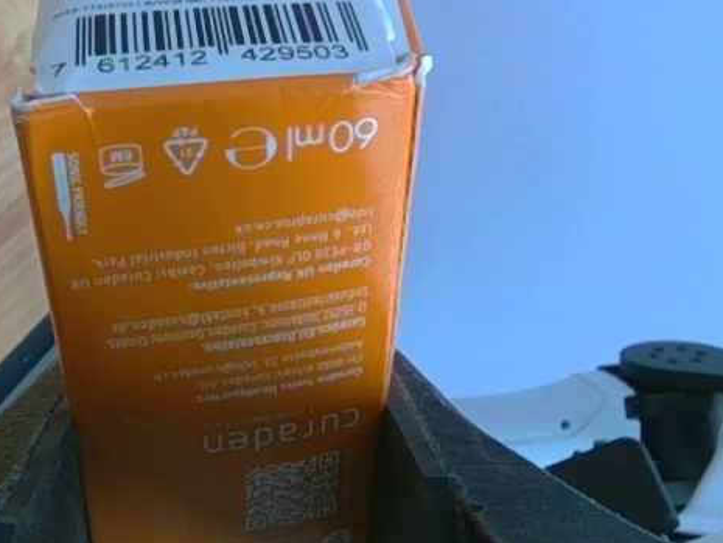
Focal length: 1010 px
**How far does the camera sit from the point at (599, 5)? Tell me briefly.**
Maybe 71.7 centimeters.

**What's the camera depth reading for the point at (238, 42)? Tell me briefly.**
9.4 centimeters, roughly.

**From where this photo was taken, how far away is the point at (321, 539)? Tell me briefly.**
Estimated at 12.7 centimeters.

**Distance of the point at (516, 514) from the lens? Answer in a sentence.**
I'd say 8.5 centimeters.

**How far does the point at (195, 265) lie from the point of view of this shot? Answer in a sentence.**
The point at (195, 265) sits about 9.9 centimeters away.

**Are the camera and the point at (607, 193) more than 100 centimeters apart?**
No.

**Check: the point at (98, 59) nearer than 4 centimeters to camera?**
No.

